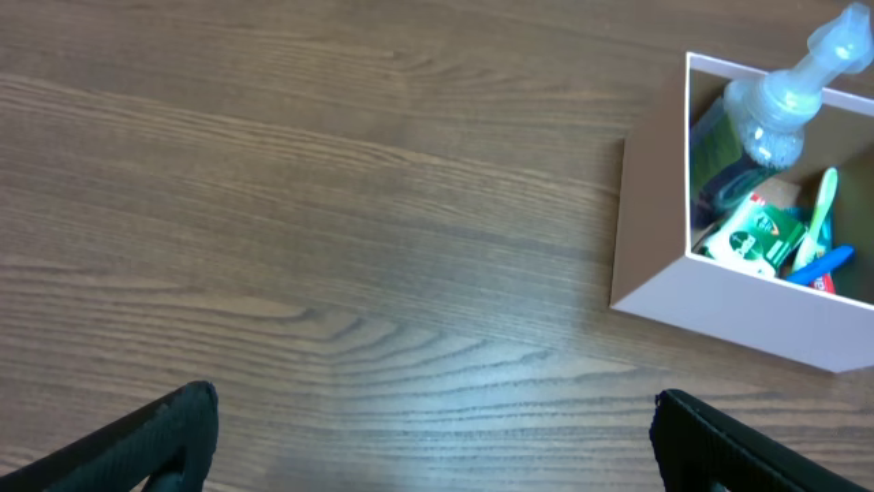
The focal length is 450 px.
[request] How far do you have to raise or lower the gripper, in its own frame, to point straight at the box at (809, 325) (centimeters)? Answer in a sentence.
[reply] The up/down offset of the box at (809, 325) from the tool axis, in the tool frame, is 10.4 cm down.
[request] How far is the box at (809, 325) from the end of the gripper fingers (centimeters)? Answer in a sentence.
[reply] The separation between the fingertips and the box at (809, 325) measures 31.9 cm.
